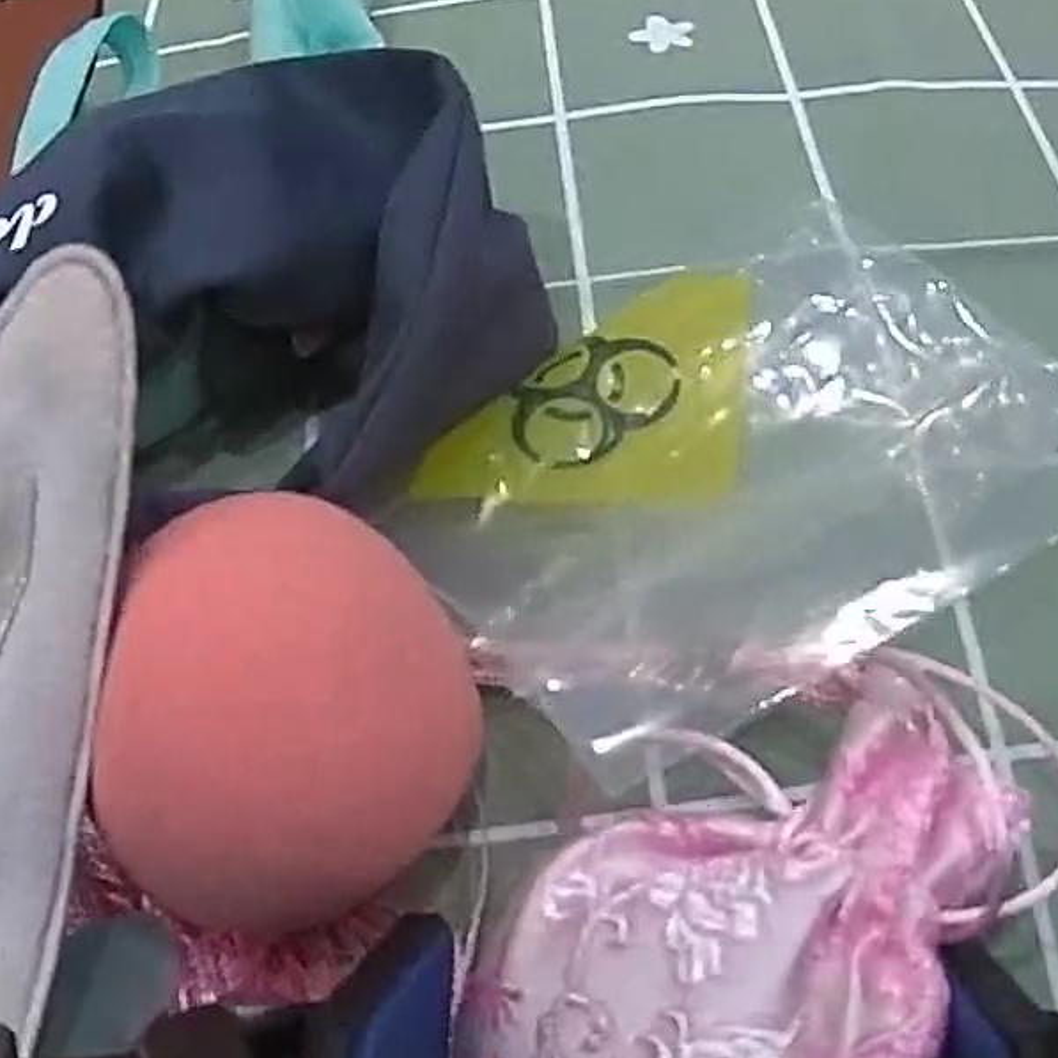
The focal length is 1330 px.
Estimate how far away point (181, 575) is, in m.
0.13
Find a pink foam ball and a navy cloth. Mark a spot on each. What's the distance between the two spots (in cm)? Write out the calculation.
Pink foam ball: at (275, 713), depth ≈ 13.3 cm
Navy cloth: at (284, 243), depth ≈ 17.8 cm
Offset in the image plane ≈ 6.6 cm
Depth offset = 17.8 - 13.3 = 4.5 cm
Straight-line distance = sqrt(offset in the image plane^2 + depth offset^2) = sqrt(6.6^2 + 4.5^2) = 8.0 cm
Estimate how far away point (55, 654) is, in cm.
13.1
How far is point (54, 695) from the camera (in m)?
0.13
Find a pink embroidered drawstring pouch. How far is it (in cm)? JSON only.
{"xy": [709, 1041], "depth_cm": 12.3}
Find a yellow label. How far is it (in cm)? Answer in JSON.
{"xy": [667, 396], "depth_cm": 20.5}
